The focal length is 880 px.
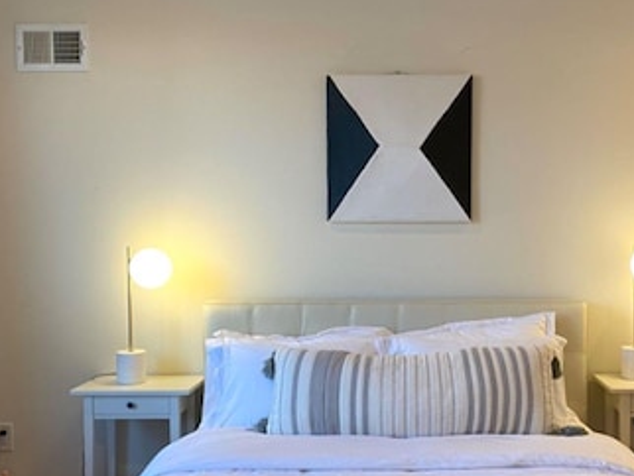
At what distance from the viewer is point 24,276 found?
12.2 feet

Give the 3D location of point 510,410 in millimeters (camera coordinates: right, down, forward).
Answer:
(642, 570, 2862)

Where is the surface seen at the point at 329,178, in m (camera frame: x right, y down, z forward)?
(0.06, -0.24, 3.61)

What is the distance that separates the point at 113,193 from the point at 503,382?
5.85 ft

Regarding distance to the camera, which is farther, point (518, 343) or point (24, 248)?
point (24, 248)

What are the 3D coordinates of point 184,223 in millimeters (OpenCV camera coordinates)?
(-537, -58, 3676)

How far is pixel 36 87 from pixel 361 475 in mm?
2172

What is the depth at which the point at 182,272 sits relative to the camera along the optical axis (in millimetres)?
3682

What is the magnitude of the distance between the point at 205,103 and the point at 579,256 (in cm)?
164

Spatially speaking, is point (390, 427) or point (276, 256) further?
point (276, 256)

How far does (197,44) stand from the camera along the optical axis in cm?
366

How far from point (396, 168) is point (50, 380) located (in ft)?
5.49

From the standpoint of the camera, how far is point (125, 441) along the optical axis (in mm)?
3697

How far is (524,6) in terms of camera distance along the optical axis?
139 inches

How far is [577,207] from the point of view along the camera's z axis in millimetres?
3526

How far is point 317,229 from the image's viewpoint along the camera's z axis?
363 cm

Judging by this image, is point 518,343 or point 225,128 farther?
point 225,128

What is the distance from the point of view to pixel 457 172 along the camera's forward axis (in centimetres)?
355

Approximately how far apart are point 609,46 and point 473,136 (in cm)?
66

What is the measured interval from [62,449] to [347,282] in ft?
4.51

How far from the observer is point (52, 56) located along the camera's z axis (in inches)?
146
